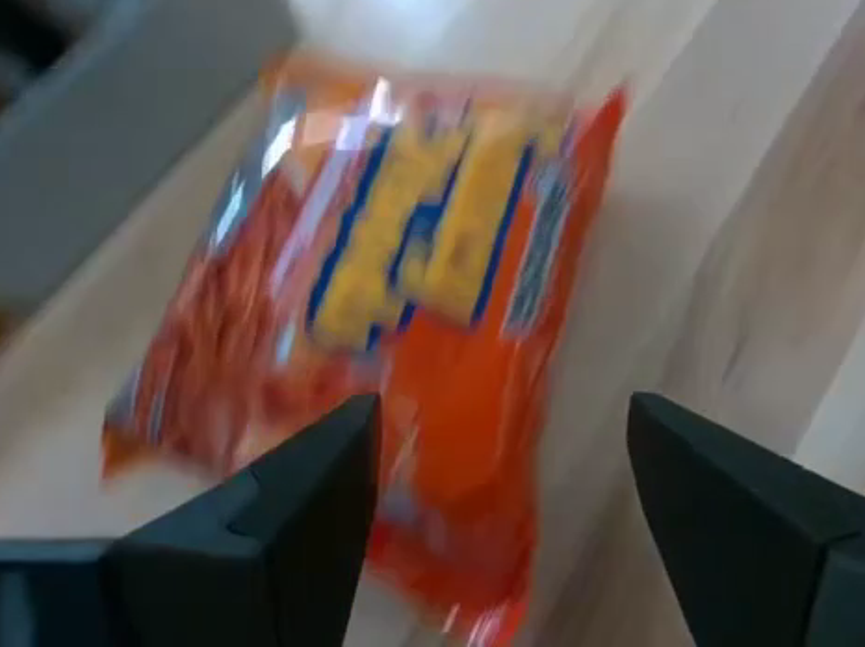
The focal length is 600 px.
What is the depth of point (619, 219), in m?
0.190
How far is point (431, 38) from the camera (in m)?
0.245
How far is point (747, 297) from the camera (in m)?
0.170
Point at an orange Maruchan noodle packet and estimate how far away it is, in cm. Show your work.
Pixel: (377, 279)
Endpoints: (176, 295), (544, 367)
Apparent span = √((544 - 176)² + (367 - 295)²) = 375 px
True span ≈ 9.7 cm
Depth = focal length × true span / apparent span = 600 × 9.7 / 375 = 15.5 cm
